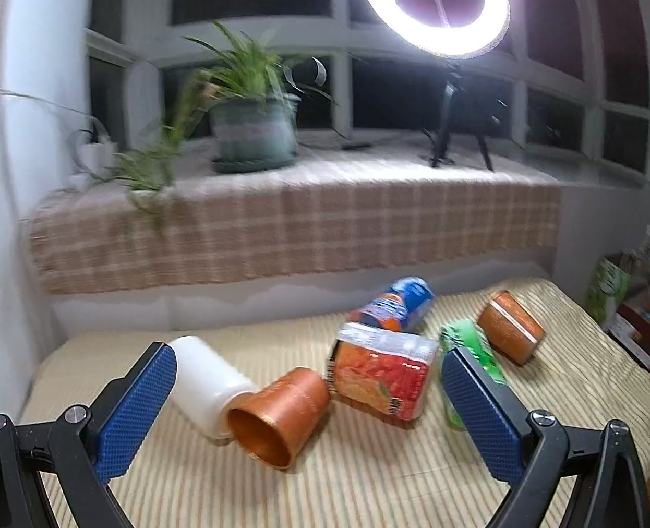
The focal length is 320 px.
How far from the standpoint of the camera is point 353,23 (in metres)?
0.898

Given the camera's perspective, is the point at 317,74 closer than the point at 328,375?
No

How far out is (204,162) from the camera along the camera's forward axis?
54.8cm

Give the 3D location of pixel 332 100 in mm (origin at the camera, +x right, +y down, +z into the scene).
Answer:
(31, -575, 1034)

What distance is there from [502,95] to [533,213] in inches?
41.53

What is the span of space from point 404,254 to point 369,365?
227mm

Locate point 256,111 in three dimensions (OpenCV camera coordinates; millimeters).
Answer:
(-97, -221, 423)

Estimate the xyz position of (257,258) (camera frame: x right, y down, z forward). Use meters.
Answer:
(-0.089, -0.007, 0.418)

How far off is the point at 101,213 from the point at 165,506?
0.351 metres

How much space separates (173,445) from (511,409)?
0.300 metres

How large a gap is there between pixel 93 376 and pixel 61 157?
0.402 metres

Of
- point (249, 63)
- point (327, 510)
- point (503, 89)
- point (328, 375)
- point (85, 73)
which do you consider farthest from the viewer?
point (503, 89)

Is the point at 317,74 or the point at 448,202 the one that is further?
the point at 317,74

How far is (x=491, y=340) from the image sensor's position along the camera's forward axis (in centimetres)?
36.9

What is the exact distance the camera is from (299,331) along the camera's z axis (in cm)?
42.9

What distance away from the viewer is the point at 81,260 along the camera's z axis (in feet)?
1.176

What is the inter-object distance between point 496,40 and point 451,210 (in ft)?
1.104

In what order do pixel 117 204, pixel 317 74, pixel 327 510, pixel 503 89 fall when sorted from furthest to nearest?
1. pixel 503 89
2. pixel 317 74
3. pixel 117 204
4. pixel 327 510

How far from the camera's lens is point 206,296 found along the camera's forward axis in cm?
43.4

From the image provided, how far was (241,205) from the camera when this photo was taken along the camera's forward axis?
0.384 m

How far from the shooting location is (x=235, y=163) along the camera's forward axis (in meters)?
0.445

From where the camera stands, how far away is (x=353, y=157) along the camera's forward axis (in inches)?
21.49

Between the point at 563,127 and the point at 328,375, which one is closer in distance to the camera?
the point at 328,375
